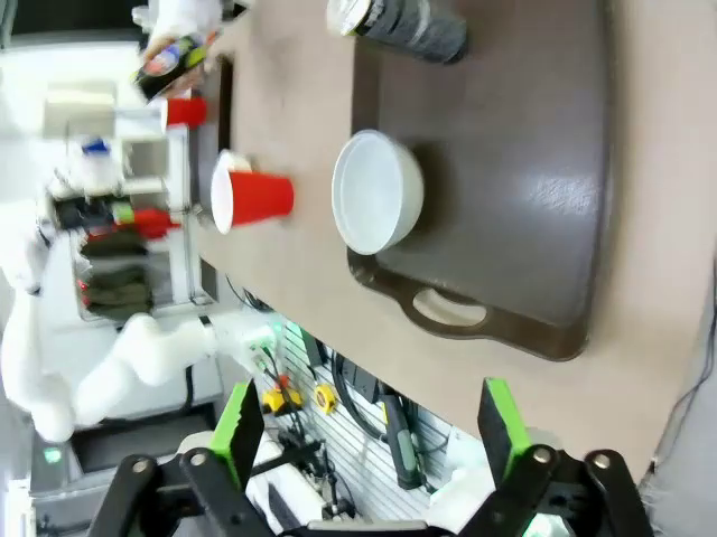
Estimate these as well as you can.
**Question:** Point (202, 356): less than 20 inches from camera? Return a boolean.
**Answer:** false

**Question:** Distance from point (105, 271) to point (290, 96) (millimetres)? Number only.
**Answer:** 3836

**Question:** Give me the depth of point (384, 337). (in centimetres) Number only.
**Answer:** 47.4

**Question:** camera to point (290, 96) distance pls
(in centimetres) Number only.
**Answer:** 57.9

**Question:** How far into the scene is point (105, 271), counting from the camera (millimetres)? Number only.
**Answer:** 3507

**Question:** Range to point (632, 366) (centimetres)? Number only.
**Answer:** 24.2

